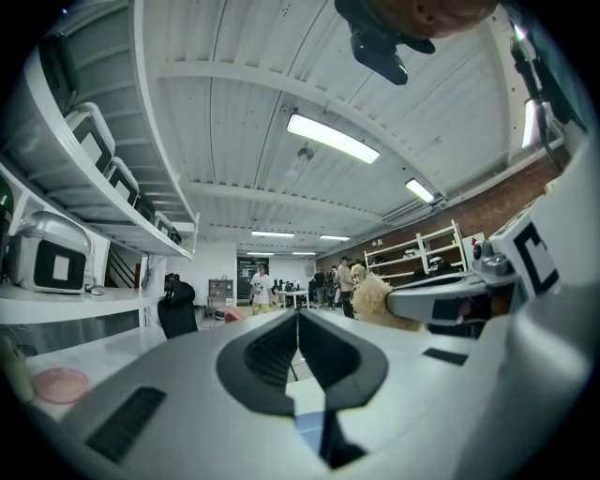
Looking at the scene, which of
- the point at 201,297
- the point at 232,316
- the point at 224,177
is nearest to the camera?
the point at 232,316

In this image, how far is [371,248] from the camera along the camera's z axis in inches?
197.53

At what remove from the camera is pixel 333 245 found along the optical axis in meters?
6.021

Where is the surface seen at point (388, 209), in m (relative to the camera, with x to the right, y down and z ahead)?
(2.723, -0.916, 3.804)

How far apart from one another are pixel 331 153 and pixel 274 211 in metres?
2.018

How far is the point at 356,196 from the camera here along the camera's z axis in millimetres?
3147

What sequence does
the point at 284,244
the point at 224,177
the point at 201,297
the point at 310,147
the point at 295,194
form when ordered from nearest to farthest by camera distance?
the point at 310,147 < the point at 224,177 < the point at 295,194 < the point at 201,297 < the point at 284,244

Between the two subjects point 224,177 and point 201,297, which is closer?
point 224,177

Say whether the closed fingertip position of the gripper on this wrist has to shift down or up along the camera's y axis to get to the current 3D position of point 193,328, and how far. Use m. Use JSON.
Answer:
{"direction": "down", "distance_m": 0.648}

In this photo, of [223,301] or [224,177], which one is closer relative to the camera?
[224,177]

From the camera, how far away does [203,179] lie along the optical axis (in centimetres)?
220.0

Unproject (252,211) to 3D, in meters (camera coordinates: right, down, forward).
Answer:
(-1.168, -0.720, 3.443)

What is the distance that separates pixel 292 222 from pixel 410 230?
152.42 inches

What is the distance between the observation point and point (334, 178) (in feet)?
8.374

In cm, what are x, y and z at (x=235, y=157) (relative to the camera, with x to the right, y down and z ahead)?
(-96.6, -127.3, 188.1)

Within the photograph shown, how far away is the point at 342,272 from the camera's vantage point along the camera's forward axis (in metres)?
3.365

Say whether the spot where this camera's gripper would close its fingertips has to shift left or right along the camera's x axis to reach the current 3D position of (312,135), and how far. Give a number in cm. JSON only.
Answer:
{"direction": "right", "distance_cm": 14.0}

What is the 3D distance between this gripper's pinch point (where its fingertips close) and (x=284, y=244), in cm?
584.3

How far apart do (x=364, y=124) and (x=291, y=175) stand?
1199 mm

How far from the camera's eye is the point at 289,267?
591.0 centimetres

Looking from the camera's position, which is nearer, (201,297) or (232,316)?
(232,316)

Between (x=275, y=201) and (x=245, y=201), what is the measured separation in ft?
2.399

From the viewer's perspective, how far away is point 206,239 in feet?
15.481

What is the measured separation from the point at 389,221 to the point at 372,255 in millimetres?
1334

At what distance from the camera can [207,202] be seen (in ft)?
9.370

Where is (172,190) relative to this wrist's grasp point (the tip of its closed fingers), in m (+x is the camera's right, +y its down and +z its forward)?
(-1.068, -0.467, 0.811)

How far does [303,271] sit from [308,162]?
4.632 meters
